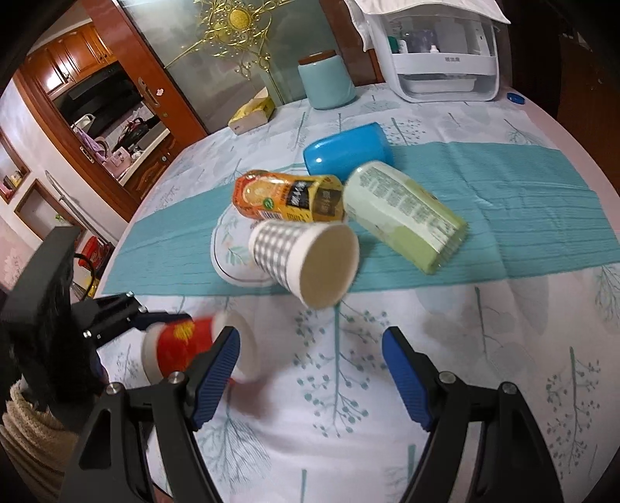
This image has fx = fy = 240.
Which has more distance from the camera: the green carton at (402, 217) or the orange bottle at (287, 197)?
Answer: the orange bottle
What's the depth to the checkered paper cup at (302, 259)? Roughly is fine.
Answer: 16 centimetres
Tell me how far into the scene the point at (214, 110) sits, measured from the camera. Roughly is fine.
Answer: 62 centimetres
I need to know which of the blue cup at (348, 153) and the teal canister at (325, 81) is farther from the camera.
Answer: the teal canister
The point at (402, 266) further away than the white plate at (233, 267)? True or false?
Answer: false
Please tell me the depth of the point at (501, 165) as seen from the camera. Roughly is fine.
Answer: 22 centimetres
